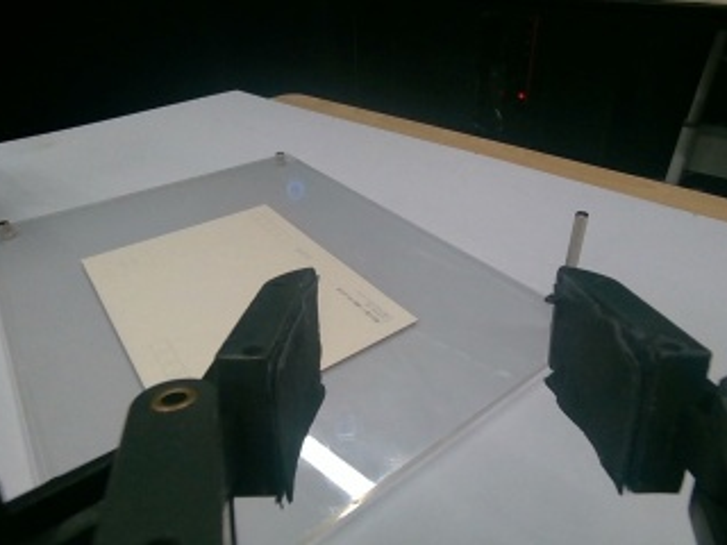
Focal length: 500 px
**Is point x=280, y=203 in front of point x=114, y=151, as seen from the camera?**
Yes

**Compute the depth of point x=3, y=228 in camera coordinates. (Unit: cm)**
36 cm

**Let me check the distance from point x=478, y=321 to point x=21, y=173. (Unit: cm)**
43 cm

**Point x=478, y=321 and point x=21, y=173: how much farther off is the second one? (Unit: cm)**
18 cm

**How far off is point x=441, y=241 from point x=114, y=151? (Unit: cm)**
35 cm

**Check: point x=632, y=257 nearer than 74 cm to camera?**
Yes

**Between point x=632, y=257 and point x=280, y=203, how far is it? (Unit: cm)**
26 cm

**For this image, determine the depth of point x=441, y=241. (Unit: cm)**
34 cm

